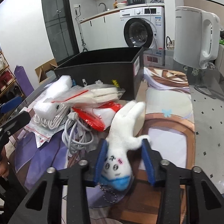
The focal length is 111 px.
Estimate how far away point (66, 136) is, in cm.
12.0
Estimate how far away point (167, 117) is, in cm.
16.3
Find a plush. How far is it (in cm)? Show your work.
Position in the image: (121, 146)
Edges: (106, 137), (138, 148)
Apparent size = √((138 - 106)² + (148 - 137)²) = 34 px
Physical size ≈ 3.7 cm
Depth = focal length · physical size / apparent size = 111 · 3.7 / 34 = 12.1 cm
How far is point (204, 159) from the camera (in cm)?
47.4
